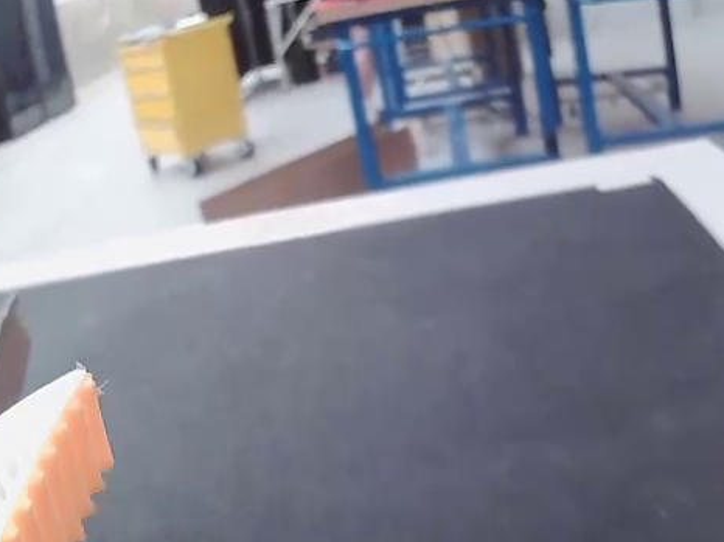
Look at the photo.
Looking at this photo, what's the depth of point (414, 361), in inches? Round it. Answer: 26
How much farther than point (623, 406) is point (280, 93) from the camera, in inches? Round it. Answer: 245
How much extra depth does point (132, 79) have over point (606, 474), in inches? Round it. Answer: 180
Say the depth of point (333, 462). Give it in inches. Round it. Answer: 22
